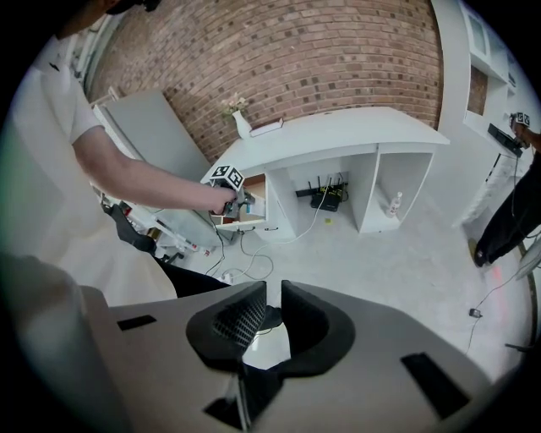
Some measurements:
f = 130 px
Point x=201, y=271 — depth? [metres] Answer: Around 1.149 m
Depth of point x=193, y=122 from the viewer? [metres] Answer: Around 0.767 m
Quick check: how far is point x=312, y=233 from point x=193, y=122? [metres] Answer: Around 1.329 m
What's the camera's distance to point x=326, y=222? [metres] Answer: Around 1.018 m
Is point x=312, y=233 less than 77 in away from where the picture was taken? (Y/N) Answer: Y
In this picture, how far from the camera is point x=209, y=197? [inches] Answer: Around 13.2 in
